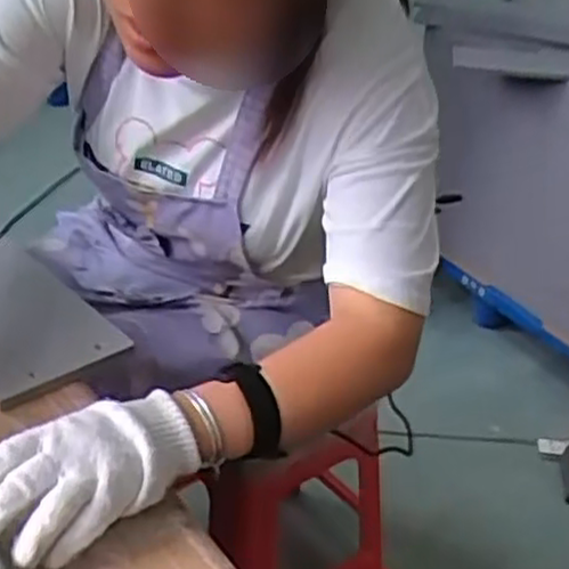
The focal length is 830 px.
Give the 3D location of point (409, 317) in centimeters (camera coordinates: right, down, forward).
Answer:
(10.6, 2.8, 70.0)

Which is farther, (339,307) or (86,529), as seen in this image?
(339,307)

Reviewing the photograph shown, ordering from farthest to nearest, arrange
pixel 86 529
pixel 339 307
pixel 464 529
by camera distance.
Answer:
pixel 464 529, pixel 339 307, pixel 86 529

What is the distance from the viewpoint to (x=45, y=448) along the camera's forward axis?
1.782ft

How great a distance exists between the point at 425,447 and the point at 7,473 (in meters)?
1.552

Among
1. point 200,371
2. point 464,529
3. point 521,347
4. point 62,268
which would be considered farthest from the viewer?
point 521,347

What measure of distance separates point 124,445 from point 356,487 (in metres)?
0.974

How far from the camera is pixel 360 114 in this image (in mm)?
673

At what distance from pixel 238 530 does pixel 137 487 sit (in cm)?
97.6

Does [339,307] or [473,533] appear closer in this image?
[339,307]

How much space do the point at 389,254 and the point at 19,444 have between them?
0.324 m

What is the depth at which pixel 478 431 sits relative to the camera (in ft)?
6.834

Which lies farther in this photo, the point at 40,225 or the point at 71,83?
the point at 40,225

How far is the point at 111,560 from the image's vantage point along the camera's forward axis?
55.6 centimetres

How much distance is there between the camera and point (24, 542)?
51.9 centimetres

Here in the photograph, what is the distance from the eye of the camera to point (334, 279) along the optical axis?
70.3 centimetres

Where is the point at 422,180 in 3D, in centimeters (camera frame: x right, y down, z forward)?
(11.4, -8.5, 69.4)

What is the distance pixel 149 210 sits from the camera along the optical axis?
0.850 metres

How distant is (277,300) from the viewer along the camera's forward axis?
0.974 metres

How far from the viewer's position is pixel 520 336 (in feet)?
8.046

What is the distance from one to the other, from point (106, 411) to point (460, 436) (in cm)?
161.6

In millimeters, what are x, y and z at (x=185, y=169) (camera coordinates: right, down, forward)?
(-95, -110, 815)

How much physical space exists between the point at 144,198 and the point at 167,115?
94 mm
